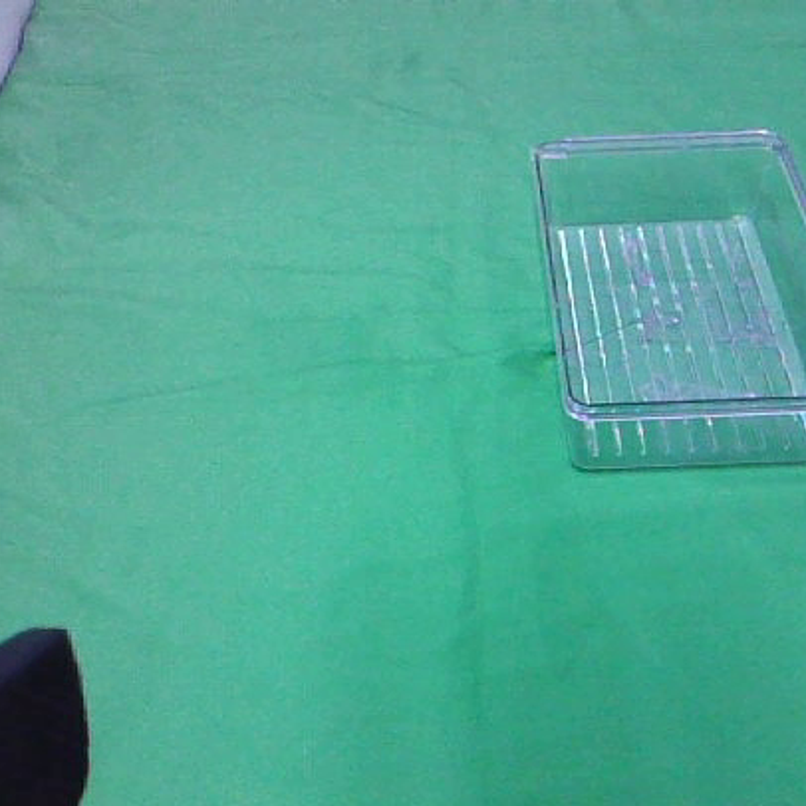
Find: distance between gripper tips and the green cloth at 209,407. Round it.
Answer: Something like 38 centimetres.
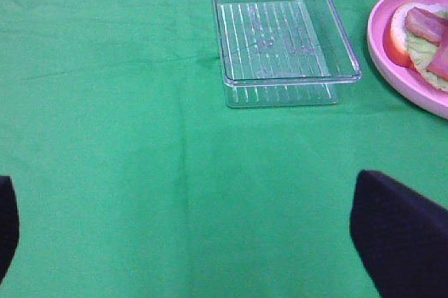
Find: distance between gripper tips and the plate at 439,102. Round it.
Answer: Something like 39 centimetres.
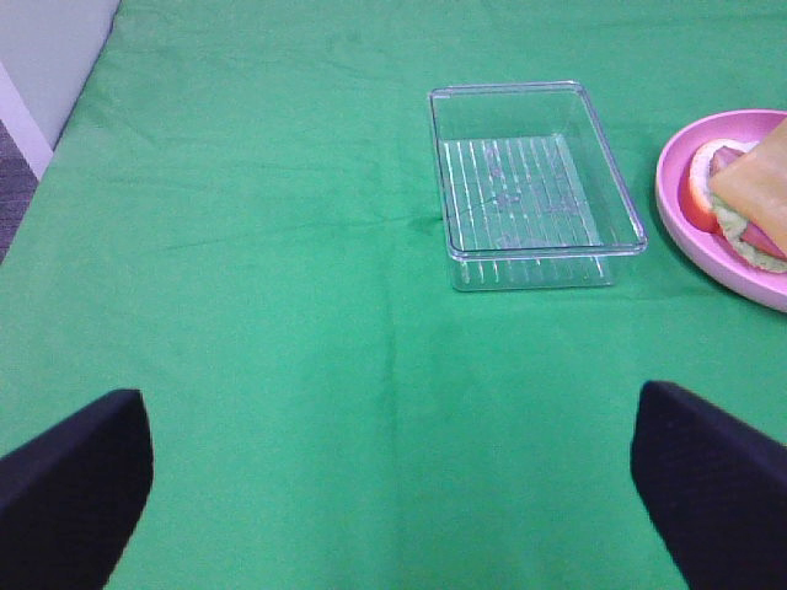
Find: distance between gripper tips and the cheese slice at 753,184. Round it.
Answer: Something like 43 centimetres.
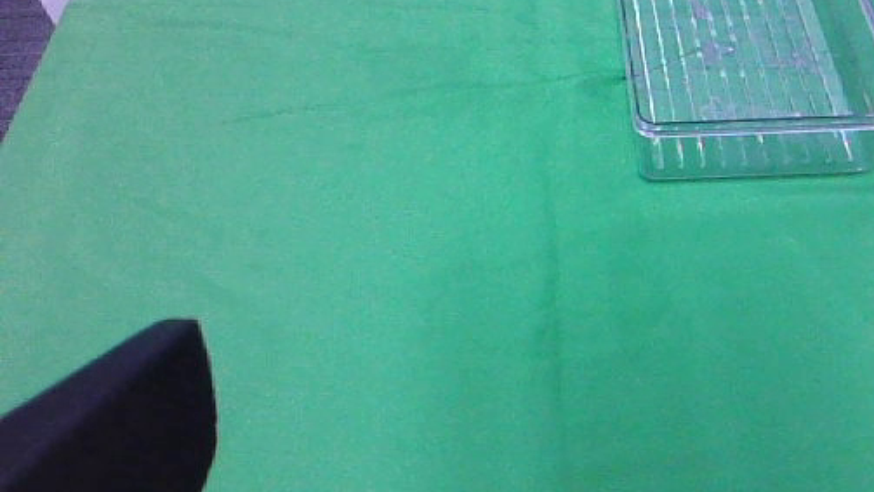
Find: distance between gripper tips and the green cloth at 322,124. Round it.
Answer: Something like 38 centimetres.
